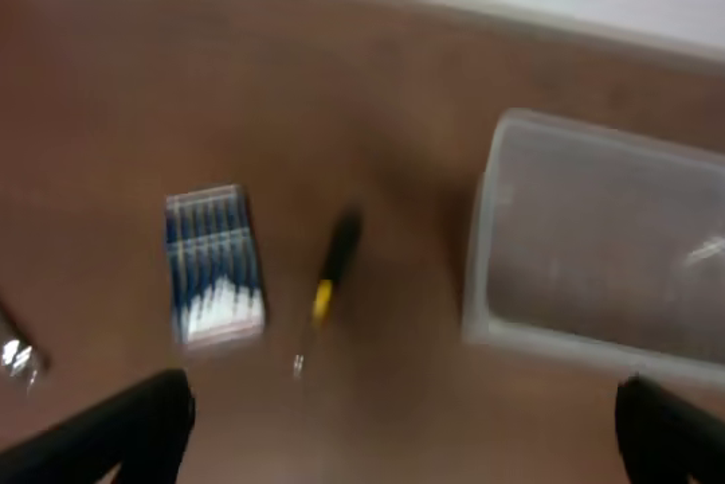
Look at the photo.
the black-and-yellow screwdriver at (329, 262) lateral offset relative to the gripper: 7 cm to the left
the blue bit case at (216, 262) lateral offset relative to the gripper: 17 cm to the left
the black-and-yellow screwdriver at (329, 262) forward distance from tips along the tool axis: 28 cm
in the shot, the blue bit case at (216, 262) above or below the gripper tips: above
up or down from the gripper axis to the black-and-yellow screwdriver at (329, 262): down
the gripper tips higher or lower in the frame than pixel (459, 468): higher
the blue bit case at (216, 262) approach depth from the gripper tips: 26 cm
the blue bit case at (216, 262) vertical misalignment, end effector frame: 11 cm down
